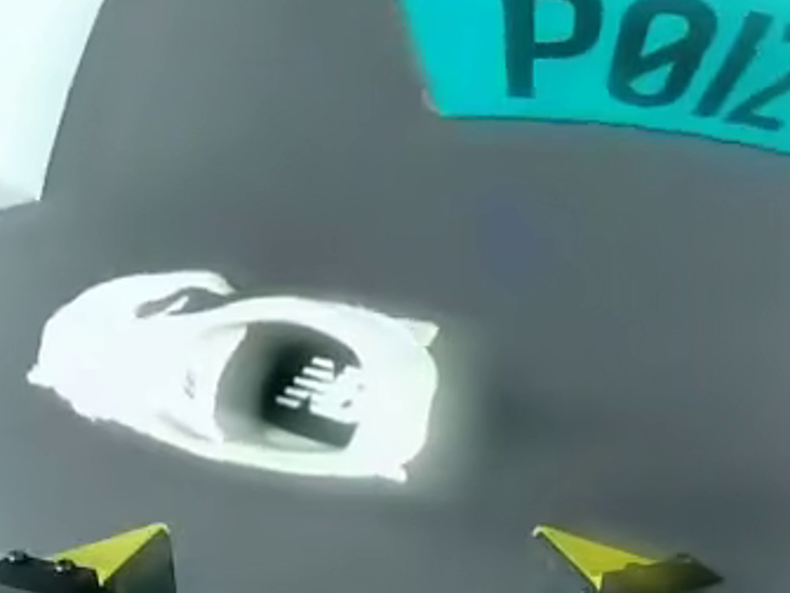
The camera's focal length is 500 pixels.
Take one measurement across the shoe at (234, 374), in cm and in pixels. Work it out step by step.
Real size ≈ 8.2 cm
Edges: (215, 461), (251, 297)
Size in pixels = √((251 − 215)² + (461 − 297)²) = 168 px
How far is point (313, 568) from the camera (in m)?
0.305
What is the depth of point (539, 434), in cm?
27.1
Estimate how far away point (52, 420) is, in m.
0.376
